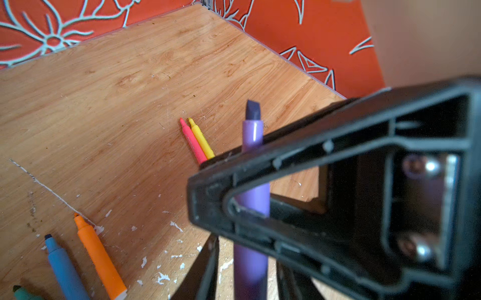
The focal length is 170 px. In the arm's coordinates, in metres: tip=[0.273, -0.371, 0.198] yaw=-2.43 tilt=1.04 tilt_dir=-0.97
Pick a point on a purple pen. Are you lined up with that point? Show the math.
Purple pen: pixel (252, 135)
Where the gripper would land, going straight down: (221, 253)
Gap right in the image ~ -0.004 m
Gap up in the image ~ 0.032 m
Image right, in the arm's axes = (cos(yaw), sin(yaw)) = (cos(-2.43), sin(-2.43)) = (-0.757, -0.653)
Image up, in the arm's axes = (-sin(yaw), cos(yaw)) = (0.653, -0.757)
Move = gap right * image right + gap up * image up = -0.004 * (-0.757, -0.653) + 0.032 * (0.653, -0.757) = (0.024, -0.022) m
New position = tip + move = (0.273, -0.371) + (0.024, -0.022) = (0.297, -0.393) m
Length of the move = sqrt(0.024**2 + (-0.022)**2) = 0.033 m
Lined up (within 0.02 m)? 0.033 >= 0.02, so no
